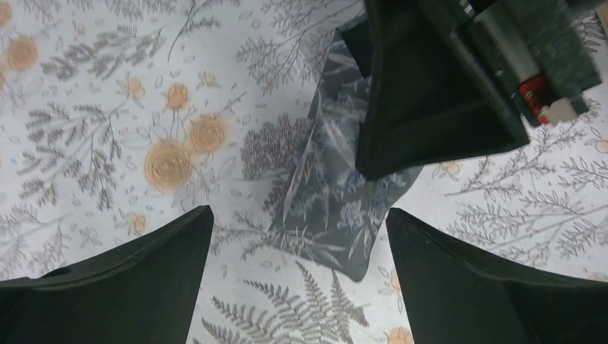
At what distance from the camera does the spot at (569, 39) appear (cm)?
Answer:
8 cm
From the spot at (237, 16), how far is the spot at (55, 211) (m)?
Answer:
0.22 m
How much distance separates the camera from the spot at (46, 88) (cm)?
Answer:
25 cm
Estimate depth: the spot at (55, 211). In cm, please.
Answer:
25 cm
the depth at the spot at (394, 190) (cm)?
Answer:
17 cm
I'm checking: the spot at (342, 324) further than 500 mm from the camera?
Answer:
no
